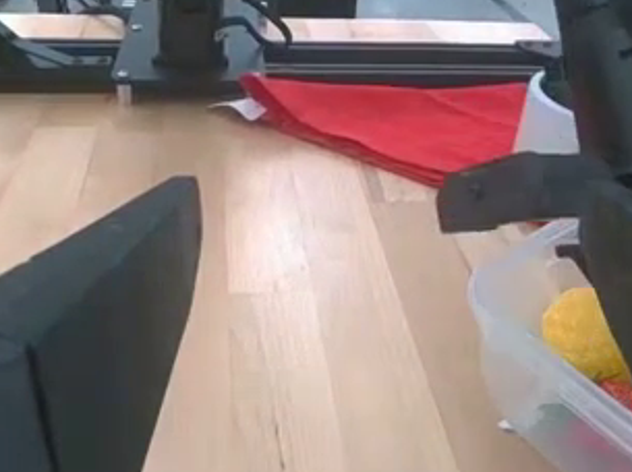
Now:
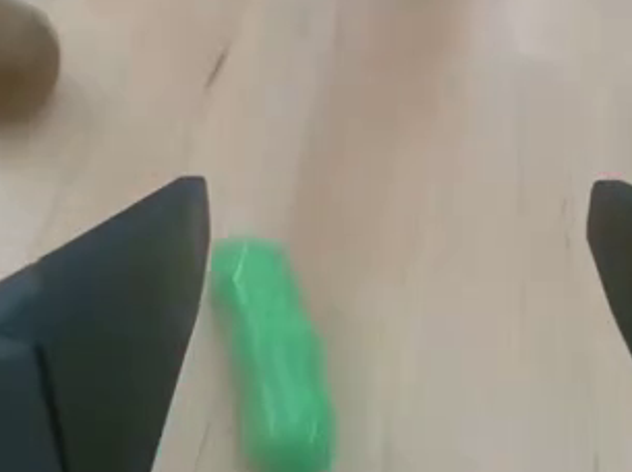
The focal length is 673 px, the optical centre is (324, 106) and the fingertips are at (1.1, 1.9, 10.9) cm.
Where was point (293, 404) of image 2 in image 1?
out of view
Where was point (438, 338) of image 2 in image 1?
out of view
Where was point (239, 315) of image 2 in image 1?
out of view
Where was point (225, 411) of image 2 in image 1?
out of view
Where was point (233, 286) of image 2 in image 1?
out of view
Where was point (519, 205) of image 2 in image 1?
[230, 438]
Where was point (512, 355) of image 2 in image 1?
out of view
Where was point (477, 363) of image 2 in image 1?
out of view
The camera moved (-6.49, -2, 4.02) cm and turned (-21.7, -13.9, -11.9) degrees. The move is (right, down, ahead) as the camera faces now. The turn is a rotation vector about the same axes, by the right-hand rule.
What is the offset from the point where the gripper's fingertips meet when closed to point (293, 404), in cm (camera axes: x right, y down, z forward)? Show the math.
In image 1: out of view, so can't triangulate
Depth by eye ≈ 20.6 cm
Right of the camera = (x − centre x) × depth / focal length = (293 − 324) × 20.6 / 673 = -0.9 cm
Down from the camera = (y − centre y) × depth / focal length = (404 − 106) × 20.6 / 673 = 9.1 cm
From the fingertips = (right, down, depth) − fingertips = (-0.9, 9.1, 20.6) − (1.1, 1.9, 10.9) = (-2.0, 7.2, 9.7) cm
Would the fingertips close on that exact spot? no
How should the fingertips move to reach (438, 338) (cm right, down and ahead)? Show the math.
In image 1: out of view, so can't triangulate
Depth by eye ≈ 25.0 cm
Right of the camera = (x − centre x) × depth / focal length = (438 − 324) × 25.0 / 673 = 4.2 cm
Down from the camera = (y − centre y) × depth / focal length = (338 − 106) × 25.0 / 673 = 8.6 cm
From the fingertips = (right, down, depth) − fingertips = (4.2, 8.6, 25.0) − (1.1, 1.9, 10.9) = (3.1, 6.7, 14.1) cm
Would the fingertips close on that exact spot? no
